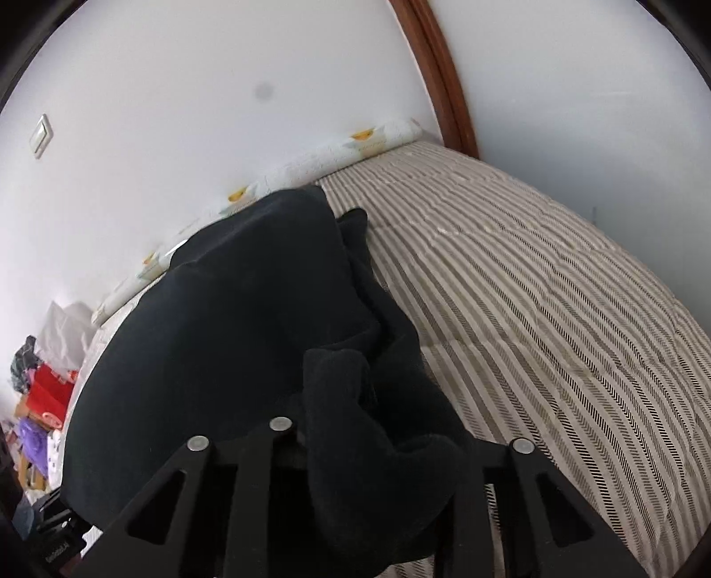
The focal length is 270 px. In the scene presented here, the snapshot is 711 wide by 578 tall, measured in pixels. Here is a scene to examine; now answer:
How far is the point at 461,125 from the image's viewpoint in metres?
0.41

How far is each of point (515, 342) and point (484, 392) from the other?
32 millimetres

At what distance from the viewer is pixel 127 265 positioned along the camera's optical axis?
0.46 metres

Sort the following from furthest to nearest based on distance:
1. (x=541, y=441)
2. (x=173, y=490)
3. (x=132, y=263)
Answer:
(x=132, y=263)
(x=541, y=441)
(x=173, y=490)

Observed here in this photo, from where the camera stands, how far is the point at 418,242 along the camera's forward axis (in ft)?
0.68

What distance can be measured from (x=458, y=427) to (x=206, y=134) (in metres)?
0.53

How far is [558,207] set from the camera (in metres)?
0.18

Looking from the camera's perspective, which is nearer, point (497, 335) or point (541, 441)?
point (541, 441)

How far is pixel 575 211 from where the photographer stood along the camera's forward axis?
0.948 ft

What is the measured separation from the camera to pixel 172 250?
0.42m

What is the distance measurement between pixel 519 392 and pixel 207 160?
1.765 feet

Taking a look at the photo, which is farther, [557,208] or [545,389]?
[557,208]

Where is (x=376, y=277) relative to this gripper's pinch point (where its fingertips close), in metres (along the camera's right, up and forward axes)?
(0.011, 0.055, 0.067)

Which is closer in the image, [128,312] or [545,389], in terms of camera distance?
[545,389]

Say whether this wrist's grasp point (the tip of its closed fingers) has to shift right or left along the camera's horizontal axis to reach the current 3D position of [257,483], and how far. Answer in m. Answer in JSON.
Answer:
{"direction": "left", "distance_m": 0.026}

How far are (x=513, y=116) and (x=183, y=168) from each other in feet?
1.88

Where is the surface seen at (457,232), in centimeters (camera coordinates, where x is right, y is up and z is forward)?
(7.5, 5.5, 19.9)

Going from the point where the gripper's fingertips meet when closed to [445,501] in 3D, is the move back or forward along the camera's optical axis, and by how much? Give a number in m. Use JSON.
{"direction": "back", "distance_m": 0.078}

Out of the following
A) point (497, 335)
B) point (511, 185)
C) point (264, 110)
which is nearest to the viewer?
point (497, 335)

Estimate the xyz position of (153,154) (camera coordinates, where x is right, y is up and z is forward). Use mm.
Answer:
(-383, 275, 347)

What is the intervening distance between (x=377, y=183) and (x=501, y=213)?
0.568 feet

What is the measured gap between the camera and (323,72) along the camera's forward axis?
0.34 m

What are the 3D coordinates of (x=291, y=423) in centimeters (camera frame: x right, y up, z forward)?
(-2.2, -3.9, 8.0)

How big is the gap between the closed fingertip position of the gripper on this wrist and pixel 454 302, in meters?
0.07

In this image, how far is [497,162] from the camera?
0.42 m

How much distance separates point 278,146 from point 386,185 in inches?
9.58

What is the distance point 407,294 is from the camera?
174 mm
